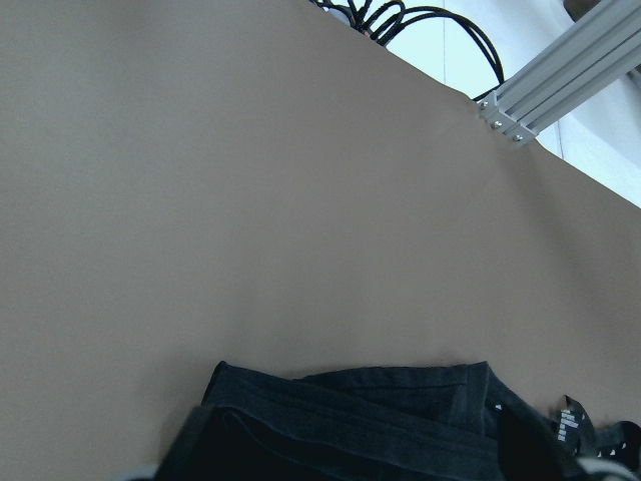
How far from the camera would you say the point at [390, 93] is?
45 centimeters

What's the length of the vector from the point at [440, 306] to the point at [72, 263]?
26 centimeters

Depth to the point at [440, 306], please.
37 centimeters

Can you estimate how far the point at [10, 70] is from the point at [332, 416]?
29 centimeters

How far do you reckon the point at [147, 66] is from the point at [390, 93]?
22 centimeters

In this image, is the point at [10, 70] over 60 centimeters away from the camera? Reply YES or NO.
NO

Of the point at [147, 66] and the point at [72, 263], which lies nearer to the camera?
the point at [72, 263]

